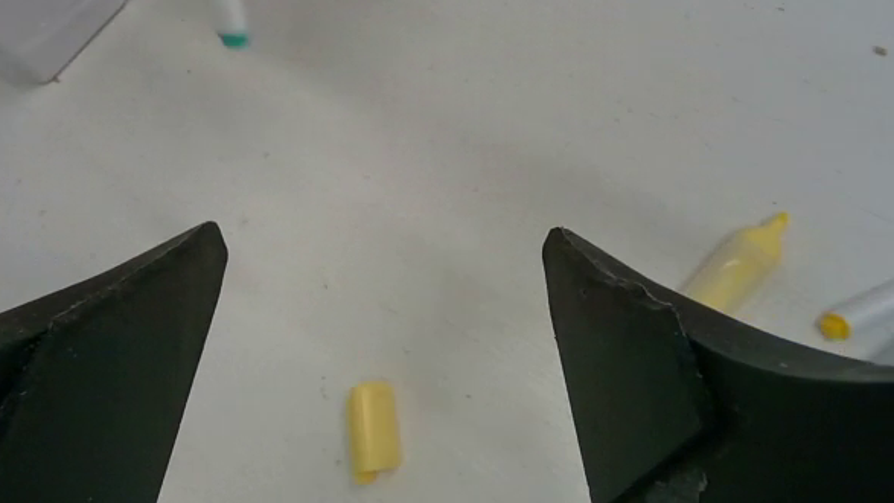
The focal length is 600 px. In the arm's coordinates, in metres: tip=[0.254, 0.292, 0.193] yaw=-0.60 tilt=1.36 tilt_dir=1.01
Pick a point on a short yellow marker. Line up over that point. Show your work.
Short yellow marker: pixel (373, 430)
Where the gripper would land: (457, 362)
Error right in the image ~ -0.038 m
Error up in the image ~ -0.032 m
Image right, in the arm's axes = (cos(yaw), sin(yaw)) = (cos(-0.60), sin(-0.60)) = (0.825, -0.565)
Image up, in the arm's axes = (-sin(yaw), cos(yaw)) = (0.565, 0.825)
Move = error right * image right + error up * image up = -0.038 * (0.825, -0.565) + (-0.032) * (0.565, 0.825) = (-0.049, -0.005) m
Target = tip + move = (0.254, 0.292) + (-0.049, -0.005) = (0.205, 0.287) m
Length of the move = sqrt((-0.049)**2 + (-0.005)**2) = 0.049 m
Lined up before moving (within 0.02 m)? 0.049 >= 0.02, so no
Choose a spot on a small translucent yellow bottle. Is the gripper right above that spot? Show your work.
Small translucent yellow bottle: pixel (736, 267)
Where the gripper would land: (457, 362)
Error right in the image ~ 0.138 m
Error up in the image ~ 0.039 m
Image right, in the arm's axes = (cos(yaw), sin(yaw)) = (cos(-0.60), sin(-0.60)) = (0.825, -0.565)
Image up, in the arm's axes = (-sin(yaw), cos(yaw)) = (0.565, 0.825)
Move = error right * image right + error up * image up = 0.138 * (0.825, -0.565) + 0.039 * (0.565, 0.825) = (0.136, -0.046) m
Target = tip + move = (0.254, 0.292) + (0.136, -0.046) = (0.390, 0.246) m
Length of the move = sqrt(0.136**2 + (-0.046)**2) = 0.144 m
Lined up (within 0.02 m)? 0.144 >= 0.02, so no
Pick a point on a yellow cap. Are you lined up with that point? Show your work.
Yellow cap: pixel (835, 326)
Where the gripper would land: (457, 362)
Error right in the image ~ 0.177 m
Error up in the image ~ 0.010 m
Image right, in the arm's axes = (cos(yaw), sin(yaw)) = (cos(-0.60), sin(-0.60)) = (0.825, -0.565)
Image up, in the arm's axes = (-sin(yaw), cos(yaw)) = (0.565, 0.825)
Move = error right * image right + error up * image up = 0.177 * (0.825, -0.565) + 0.010 * (0.565, 0.825) = (0.152, -0.092) m
Target = tip + move = (0.254, 0.292) + (0.152, -0.092) = (0.406, 0.200) m
Length of the move = sqrt(0.152**2 + (-0.092)**2) = 0.178 m
Lined up (within 0.02 m)? 0.178 >= 0.02, so no
